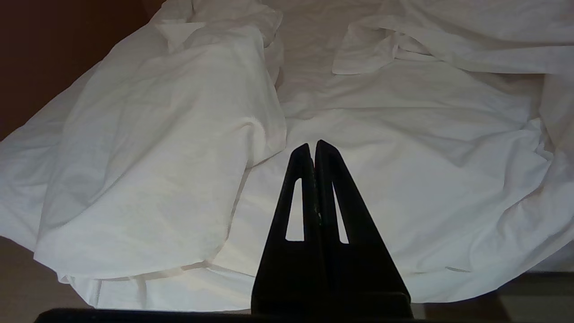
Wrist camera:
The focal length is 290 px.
How far is the surface at [248, 224] from me, looking through this camera? Answer in a sentence.
From the viewpoint of this photo, the surface at [248, 224] is 38.8 centimetres away.

How far is the surface at [504, 188] from me, looking through this camera? Answer in a sentence.
From the viewpoint of this photo, the surface at [504, 188] is 36.1 centimetres away.

How far is the surface at [417, 161] from me, looking through this camera? Answer in a sentence.
From the viewpoint of this photo, the surface at [417, 161] is 38.6 centimetres away.

How far is the surface at [373, 31] from me, looking through this camera? Answer in a sentence.
From the viewpoint of this photo, the surface at [373, 31] is 66.0 centimetres away.

